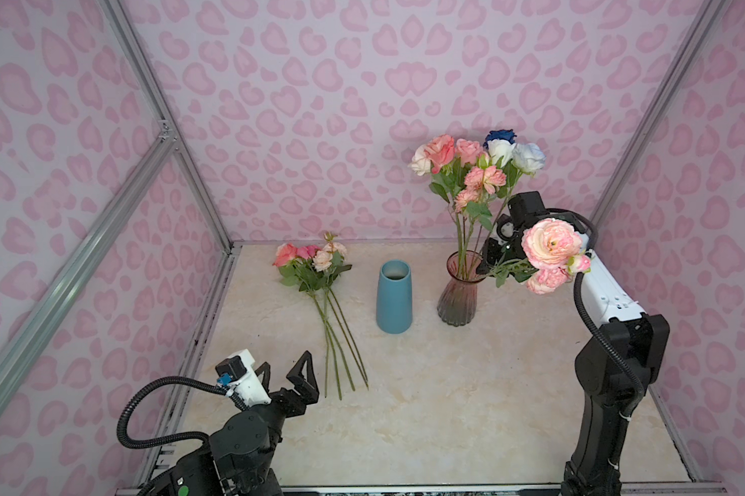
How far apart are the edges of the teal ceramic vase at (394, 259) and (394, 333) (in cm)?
23.1
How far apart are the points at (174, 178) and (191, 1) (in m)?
0.413
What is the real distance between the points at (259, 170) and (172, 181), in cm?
22.2
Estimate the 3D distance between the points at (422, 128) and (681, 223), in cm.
66.0
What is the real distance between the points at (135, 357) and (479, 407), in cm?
79.4
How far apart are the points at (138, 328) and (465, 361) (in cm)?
78.2
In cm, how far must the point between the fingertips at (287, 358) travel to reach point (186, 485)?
24.2
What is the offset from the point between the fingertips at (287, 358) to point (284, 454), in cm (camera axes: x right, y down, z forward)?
-4.4, 24.2, 14.1
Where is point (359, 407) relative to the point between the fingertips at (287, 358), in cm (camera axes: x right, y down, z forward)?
11.6, 16.1, 20.5
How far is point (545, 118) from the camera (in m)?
0.955
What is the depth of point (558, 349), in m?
0.987
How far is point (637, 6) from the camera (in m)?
0.779
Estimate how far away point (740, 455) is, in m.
0.742
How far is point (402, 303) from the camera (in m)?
0.939
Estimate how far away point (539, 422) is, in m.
0.870
